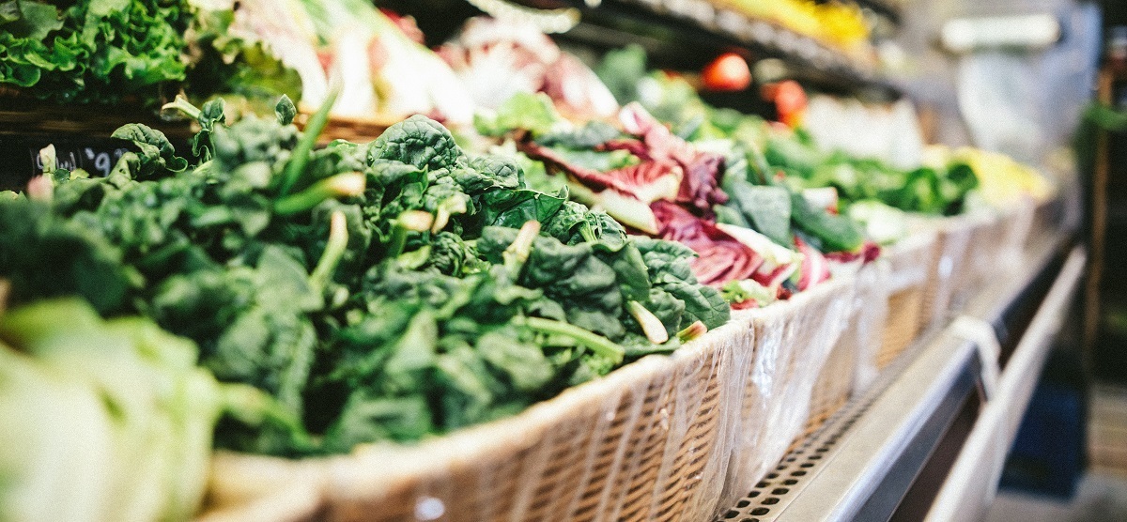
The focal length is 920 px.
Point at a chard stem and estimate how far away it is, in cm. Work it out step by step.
Position in the image: (576, 335)
Edges: (514, 318), (625, 354)
Span in the image = √((625 − 514)² + (354 − 318)²) = 117 px
True span ≈ 8.0 cm
Depth = focal length × true span / span in the image = 920 × 8.0 / 117 = 62.9 cm
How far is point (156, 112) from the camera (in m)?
0.894
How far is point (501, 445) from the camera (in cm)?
51.4
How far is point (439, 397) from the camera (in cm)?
55.7
